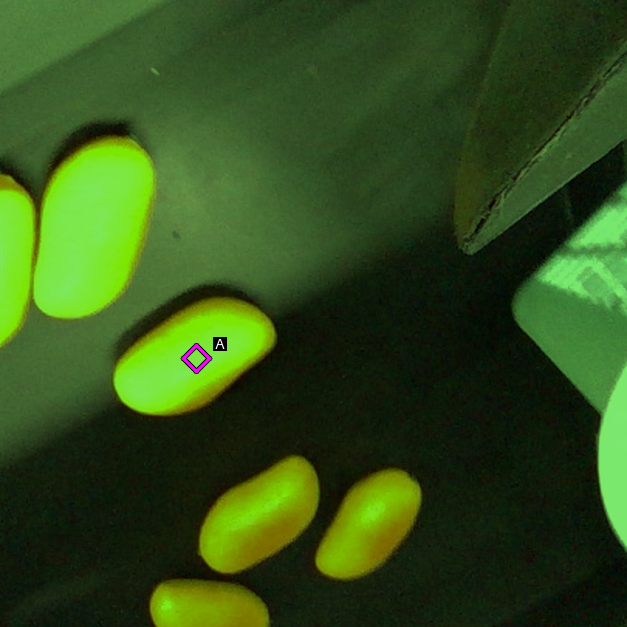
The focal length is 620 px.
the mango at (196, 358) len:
0.106 metres.
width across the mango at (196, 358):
0.063 metres.
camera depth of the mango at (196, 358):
0.391 metres.
